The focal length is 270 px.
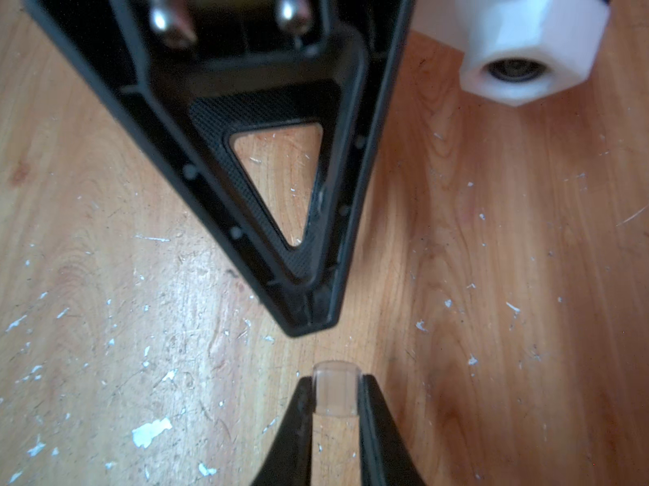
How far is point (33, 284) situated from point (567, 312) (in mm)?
295

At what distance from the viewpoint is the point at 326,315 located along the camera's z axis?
9.0cm

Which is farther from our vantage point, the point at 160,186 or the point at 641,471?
the point at 160,186

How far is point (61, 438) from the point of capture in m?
0.147

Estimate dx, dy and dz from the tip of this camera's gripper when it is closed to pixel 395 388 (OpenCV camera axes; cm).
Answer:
(2.9, 1.7, 3.7)

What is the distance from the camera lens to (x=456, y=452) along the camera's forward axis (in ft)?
0.405

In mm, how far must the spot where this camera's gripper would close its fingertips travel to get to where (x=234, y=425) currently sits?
74

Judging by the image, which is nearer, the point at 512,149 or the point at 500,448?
the point at 500,448

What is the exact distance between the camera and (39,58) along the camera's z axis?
0.705ft

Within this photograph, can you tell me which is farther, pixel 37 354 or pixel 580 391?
pixel 37 354

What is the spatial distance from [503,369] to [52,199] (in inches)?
10.95

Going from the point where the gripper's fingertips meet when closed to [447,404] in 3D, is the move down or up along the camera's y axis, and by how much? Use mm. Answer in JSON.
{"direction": "down", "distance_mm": 23}

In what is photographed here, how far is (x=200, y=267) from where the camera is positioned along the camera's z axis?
0.524ft

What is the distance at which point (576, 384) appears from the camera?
4.86 inches

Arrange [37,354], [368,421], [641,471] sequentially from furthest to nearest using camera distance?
[37,354] → [641,471] → [368,421]

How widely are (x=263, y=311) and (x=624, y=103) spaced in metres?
0.239

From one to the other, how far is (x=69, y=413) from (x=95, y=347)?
0.031m

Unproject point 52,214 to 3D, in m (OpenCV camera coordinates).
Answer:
(-0.171, -0.017, 0.180)

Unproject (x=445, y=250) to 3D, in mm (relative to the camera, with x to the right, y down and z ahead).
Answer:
(66, 4, 145)

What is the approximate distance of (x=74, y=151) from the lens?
7.48 inches

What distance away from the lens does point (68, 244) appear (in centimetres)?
17.4

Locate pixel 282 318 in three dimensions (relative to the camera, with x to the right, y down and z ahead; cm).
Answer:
(-1.3, 2.2, 8.7)

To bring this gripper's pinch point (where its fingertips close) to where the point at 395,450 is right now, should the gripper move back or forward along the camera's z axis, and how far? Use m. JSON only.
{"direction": "back", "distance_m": 0.031}

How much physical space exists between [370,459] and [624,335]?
0.145 meters

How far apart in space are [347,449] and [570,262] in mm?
143

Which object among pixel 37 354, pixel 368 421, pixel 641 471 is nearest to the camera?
pixel 368 421

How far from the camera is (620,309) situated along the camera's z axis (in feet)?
0.420
